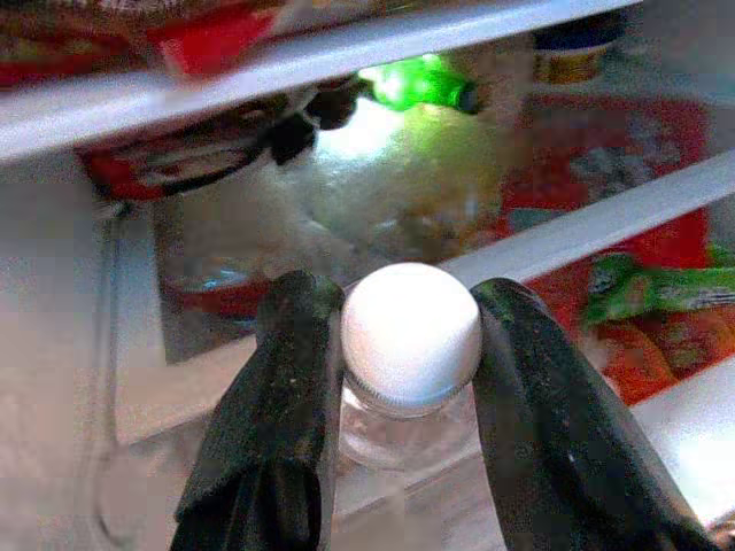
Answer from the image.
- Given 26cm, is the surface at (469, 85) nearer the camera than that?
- no
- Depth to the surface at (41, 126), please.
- 14.3cm
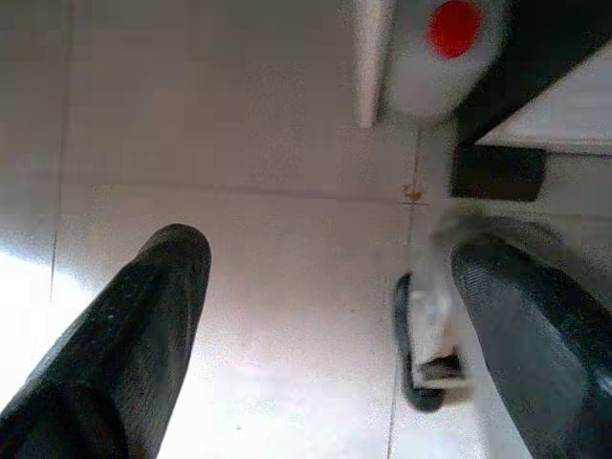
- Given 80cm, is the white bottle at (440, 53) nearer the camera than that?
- yes
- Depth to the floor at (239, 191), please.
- 56.7cm
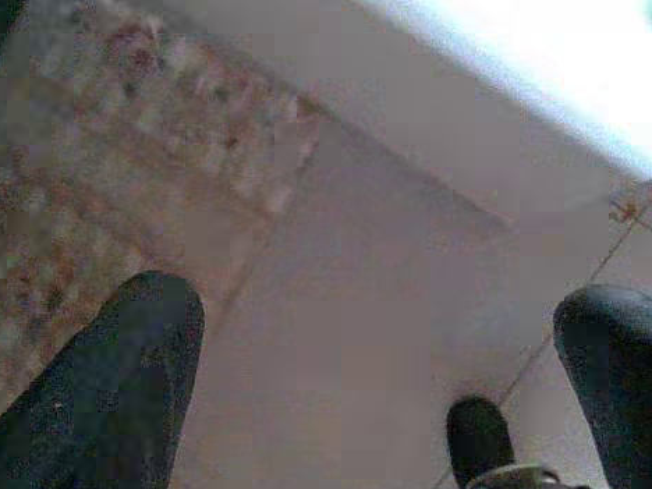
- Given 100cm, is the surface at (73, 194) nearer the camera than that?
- yes
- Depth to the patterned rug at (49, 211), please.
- 72.6cm
